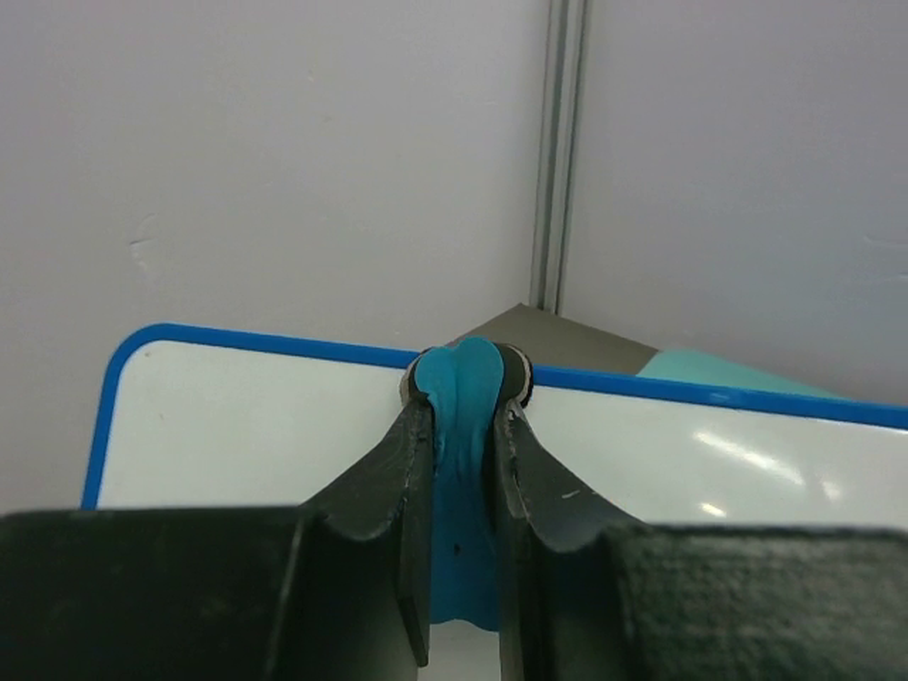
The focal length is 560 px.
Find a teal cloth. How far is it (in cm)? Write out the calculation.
Position in the image: (464, 426)
Edge pixels: (458, 345), (458, 617)
Span in pixels = 617 - 345 = 272 px
True span: about 6.2 cm
Distance from the camera = focal length * true span / span in pixels = 560 * 6.2 / 272 = 12.8 cm
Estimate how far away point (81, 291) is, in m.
0.301
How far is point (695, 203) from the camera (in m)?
0.525
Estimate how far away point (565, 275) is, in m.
0.651
